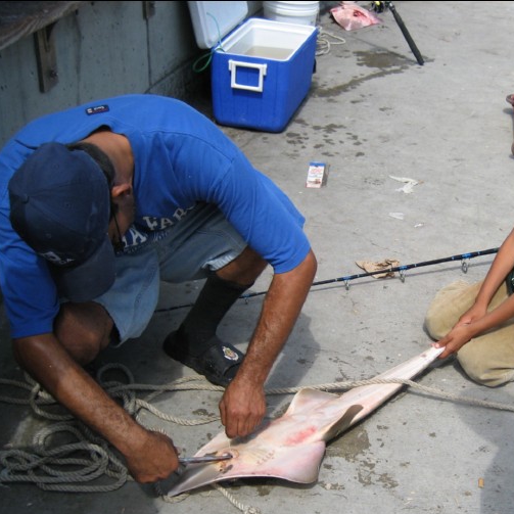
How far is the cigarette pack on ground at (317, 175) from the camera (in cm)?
455.9
